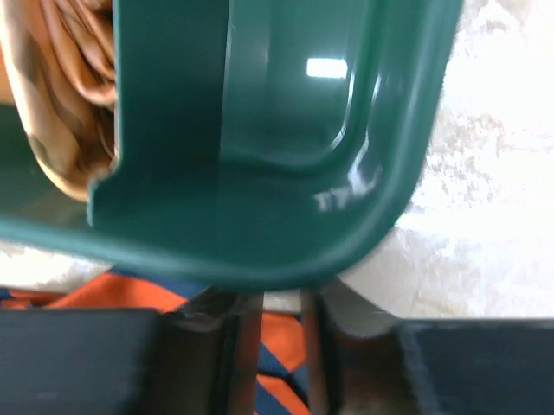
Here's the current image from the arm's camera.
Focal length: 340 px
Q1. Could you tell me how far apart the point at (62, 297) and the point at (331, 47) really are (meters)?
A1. Best guess: 0.185 m.

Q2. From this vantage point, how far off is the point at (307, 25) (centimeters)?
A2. The camera is 12.2 cm from the point at (307, 25).

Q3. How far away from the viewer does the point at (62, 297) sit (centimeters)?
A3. Approximately 18.4 cm.

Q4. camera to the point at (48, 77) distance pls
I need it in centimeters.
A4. Maybe 8.0 cm.

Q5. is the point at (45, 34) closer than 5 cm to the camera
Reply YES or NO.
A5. NO

